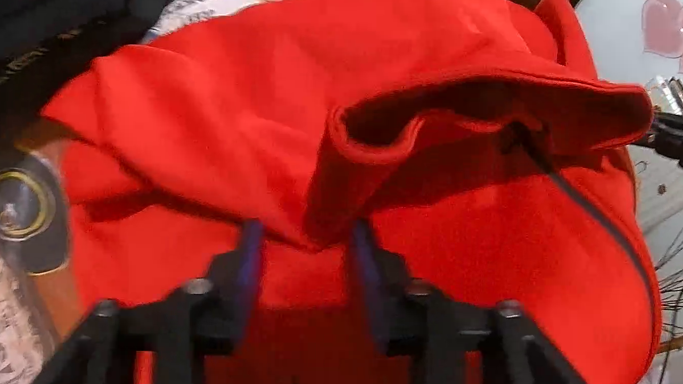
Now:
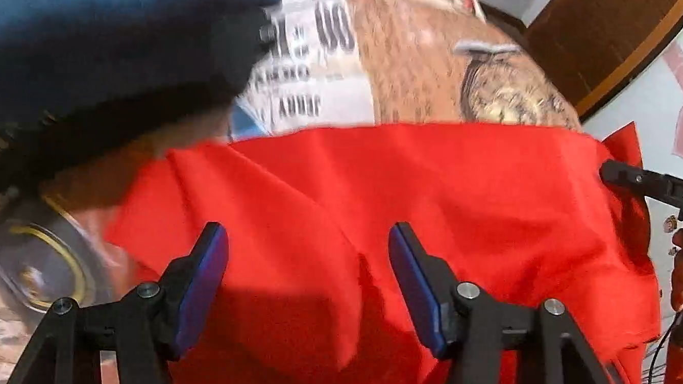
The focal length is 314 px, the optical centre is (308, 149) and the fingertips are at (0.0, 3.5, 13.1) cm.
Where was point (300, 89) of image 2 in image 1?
[197, 8]
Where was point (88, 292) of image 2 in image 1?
[49, 209]
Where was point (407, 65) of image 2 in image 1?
out of view
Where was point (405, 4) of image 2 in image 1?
out of view
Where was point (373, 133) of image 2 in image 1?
[246, 15]
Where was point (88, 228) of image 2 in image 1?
[48, 157]
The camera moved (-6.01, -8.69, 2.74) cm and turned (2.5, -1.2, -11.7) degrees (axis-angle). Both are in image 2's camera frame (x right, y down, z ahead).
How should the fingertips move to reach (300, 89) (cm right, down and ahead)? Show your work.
Match in image 1: (197, 8)
Lens distortion: too large to triangulate
Depth by eye ≈ 22.5 cm
Right of the camera = (x − centre x) × depth / focal length = (300 − 308) × 22.5 / 314 = -0.6 cm
Down from the camera = (y − centre y) × depth / focal length = (89 − 149) × 22.5 / 314 = -4.3 cm
From the fingertips = (right, down, depth) − fingertips = (-0.6, -4.3, 22.5) − (0.0, 3.5, 13.1) = (-0.6, -7.8, 9.4) cm
Between the fingers? no
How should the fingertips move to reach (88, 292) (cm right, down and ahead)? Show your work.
Match in image 1: (49, 209)
Lens distortion: too large to triangulate
Depth by eye ≈ 16.2 cm
Right of the camera ≈ -15.4 cm
Down from the camera ≈ 10.0 cm
From the fingertips = (right, down, depth) − fingertips = (-15.4, 10.0, 16.2) − (0.0, 3.5, 13.1) = (-15.4, 6.5, 3.1) cm
Between the fingers? no
